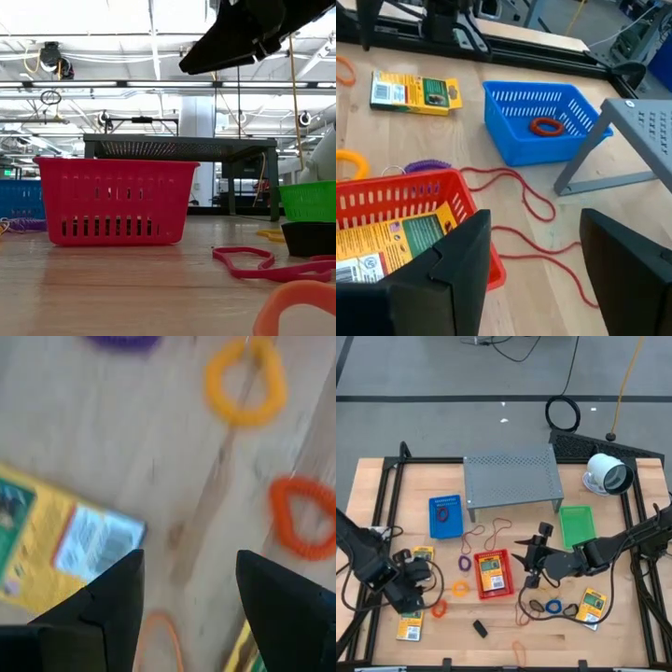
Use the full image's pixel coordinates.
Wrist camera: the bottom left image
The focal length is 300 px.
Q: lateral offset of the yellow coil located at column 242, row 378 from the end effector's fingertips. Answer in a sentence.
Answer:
To line the gripper up with the yellow coil located at column 242, row 378, it needs to move 3.7 cm to the right.
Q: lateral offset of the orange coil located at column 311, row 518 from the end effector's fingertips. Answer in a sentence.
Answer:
To line the gripper up with the orange coil located at column 311, row 518, it needs to move 8.1 cm to the right.
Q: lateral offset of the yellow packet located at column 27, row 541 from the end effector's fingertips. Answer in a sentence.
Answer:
To line the gripper up with the yellow packet located at column 27, row 541, it needs to move 9.0 cm to the left.
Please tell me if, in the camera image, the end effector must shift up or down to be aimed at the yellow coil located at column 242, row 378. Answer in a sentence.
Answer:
To line up on the yellow coil located at column 242, row 378, the camera view shows the gripper should go up.
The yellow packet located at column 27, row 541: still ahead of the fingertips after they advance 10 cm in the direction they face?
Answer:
No
